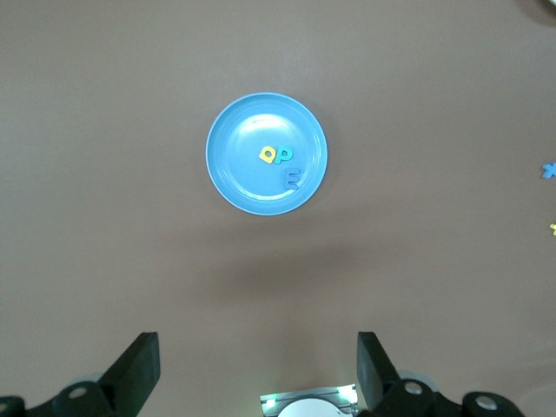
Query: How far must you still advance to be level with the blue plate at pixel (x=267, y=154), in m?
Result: 0.411 m
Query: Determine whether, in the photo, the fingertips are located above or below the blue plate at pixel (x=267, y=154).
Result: below
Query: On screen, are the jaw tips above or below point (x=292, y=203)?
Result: below
